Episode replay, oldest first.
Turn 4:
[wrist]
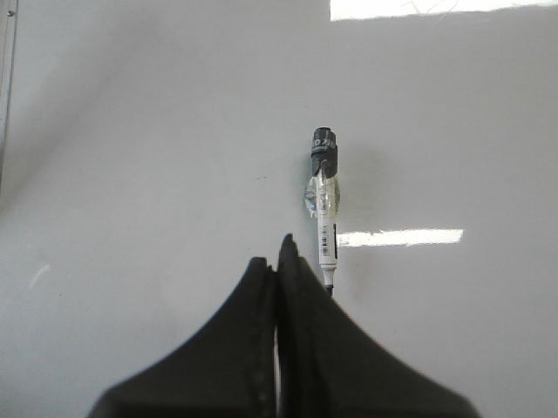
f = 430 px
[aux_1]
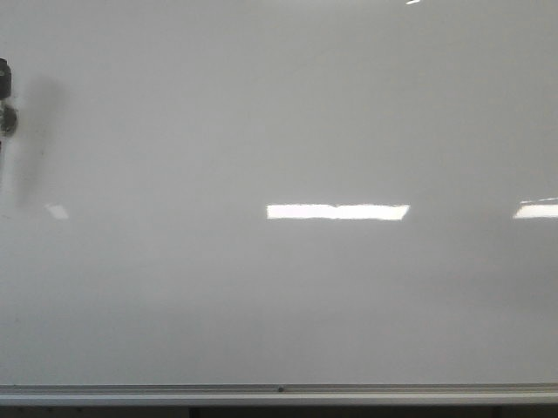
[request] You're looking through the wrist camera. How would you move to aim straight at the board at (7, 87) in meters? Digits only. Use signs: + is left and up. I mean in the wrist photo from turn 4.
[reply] (0.237, 0.023)
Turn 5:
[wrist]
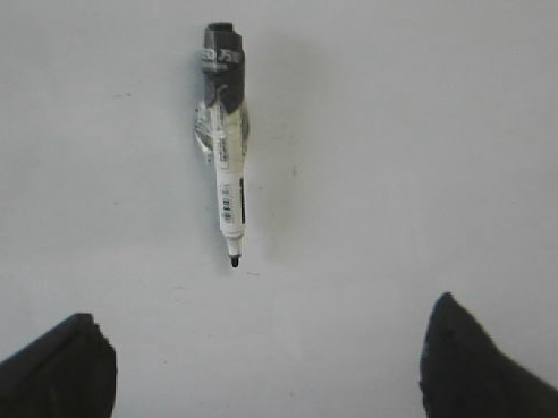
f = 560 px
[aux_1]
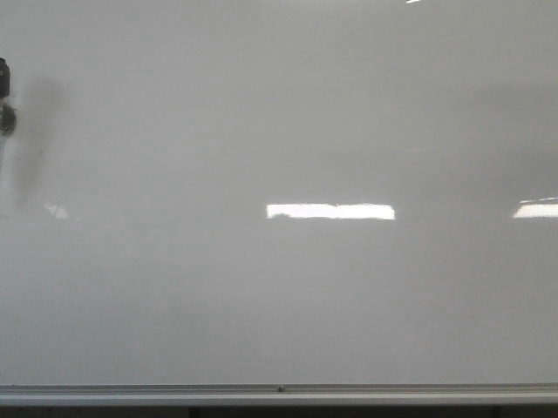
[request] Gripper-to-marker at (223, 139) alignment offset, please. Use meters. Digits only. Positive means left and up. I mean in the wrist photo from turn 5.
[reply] (0.019, 0.016)
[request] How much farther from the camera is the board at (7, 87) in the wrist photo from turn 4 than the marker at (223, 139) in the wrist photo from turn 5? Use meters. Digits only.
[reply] 0.105
